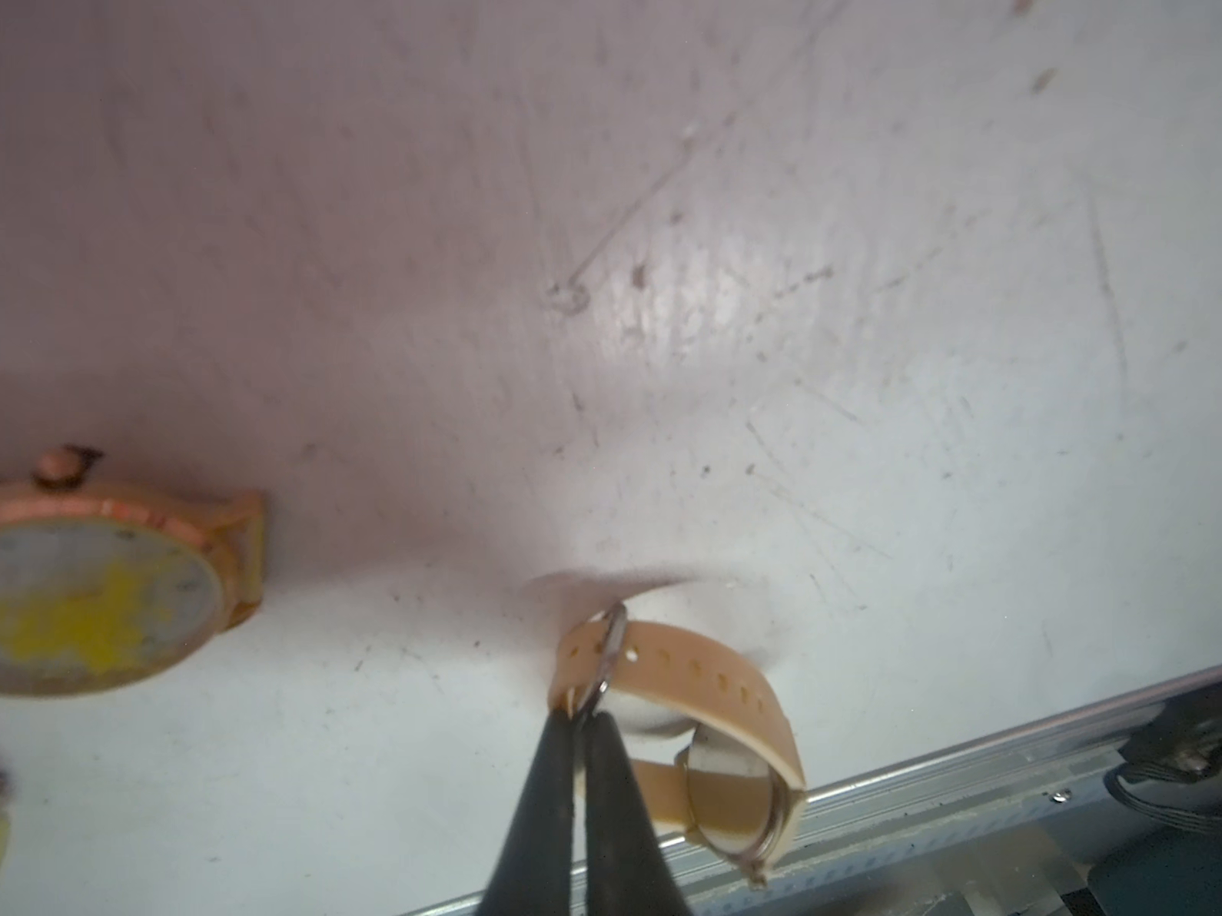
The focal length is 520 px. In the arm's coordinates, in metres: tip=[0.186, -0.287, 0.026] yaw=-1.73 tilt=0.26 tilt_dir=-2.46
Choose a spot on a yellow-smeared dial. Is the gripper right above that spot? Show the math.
Yellow-smeared dial: at (50, 602)
Going straight down, the gripper lands at: (558, 654)
Offset right in the picture ≈ -0.061 m
Offset up in the picture ≈ 0.050 m
Picture right, in the arm's axes = (cos(yaw), sin(yaw)) = (cos(-1.73), sin(-1.73)) = (-0.159, -0.987)
Picture up, in the arm's axes = (-sin(yaw), cos(yaw)) = (0.987, -0.159)
Move = offset right × picture right + offset up × picture up = -0.061 × (-0.159, -0.987) + 0.050 × (0.987, -0.159) = (0.059, 0.052) m
Target = tip + move = (0.186, -0.287) + (0.059, 0.052) = (0.245, -0.235) m
Length of the move = √(0.059² + 0.052²) = 0.079 m
Lined up (within 0.02 m)? 0.079 ≥ 0.02, so no
